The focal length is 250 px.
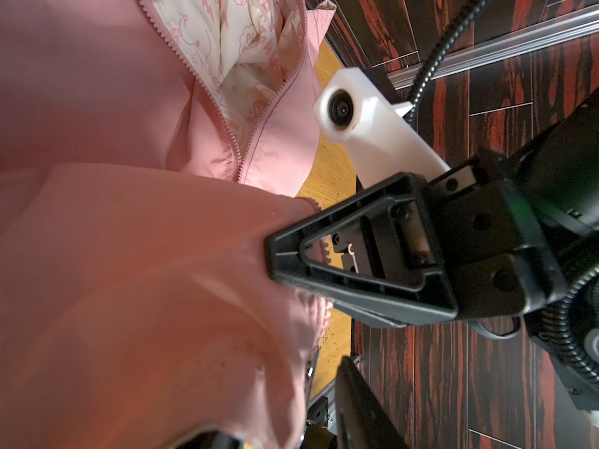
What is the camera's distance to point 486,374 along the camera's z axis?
56.3 cm

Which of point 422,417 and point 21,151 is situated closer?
point 21,151

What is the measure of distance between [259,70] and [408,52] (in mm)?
502

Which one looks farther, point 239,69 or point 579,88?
point 579,88

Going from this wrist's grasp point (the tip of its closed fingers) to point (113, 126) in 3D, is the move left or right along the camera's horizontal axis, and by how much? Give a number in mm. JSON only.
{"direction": "left", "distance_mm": 146}

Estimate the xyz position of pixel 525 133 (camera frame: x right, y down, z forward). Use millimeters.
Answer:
(488, -186, 568)

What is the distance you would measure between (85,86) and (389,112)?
0.699ft

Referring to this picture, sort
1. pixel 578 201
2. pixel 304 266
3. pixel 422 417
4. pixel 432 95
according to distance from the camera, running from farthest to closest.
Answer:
pixel 432 95 → pixel 422 417 → pixel 578 201 → pixel 304 266

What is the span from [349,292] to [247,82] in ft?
0.968

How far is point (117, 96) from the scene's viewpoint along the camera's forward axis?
199 mm

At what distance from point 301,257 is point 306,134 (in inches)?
9.95

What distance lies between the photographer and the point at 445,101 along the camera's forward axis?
2.157ft

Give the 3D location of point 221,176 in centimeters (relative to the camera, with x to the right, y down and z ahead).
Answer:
(-8.7, -5.0, 27.6)

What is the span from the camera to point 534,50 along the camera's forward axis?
0.573 meters

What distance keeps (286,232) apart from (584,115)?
164 mm

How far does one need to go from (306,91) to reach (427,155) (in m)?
0.191

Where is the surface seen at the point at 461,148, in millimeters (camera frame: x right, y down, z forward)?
(390, -171, 629)

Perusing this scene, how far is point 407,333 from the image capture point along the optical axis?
654 millimetres

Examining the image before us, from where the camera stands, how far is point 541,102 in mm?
560

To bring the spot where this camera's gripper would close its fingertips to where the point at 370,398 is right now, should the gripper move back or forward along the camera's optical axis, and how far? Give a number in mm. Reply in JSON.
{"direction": "back", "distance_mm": 17}

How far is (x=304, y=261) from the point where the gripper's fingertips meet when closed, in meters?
0.040

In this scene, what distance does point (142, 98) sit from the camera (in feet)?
0.702

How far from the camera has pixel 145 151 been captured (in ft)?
0.733

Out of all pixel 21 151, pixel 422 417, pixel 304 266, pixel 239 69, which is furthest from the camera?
pixel 422 417

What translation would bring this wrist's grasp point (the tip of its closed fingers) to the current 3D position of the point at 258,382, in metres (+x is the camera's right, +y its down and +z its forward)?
(-0.007, -0.013, -0.027)

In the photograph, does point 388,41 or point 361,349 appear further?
point 361,349

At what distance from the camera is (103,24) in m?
0.185
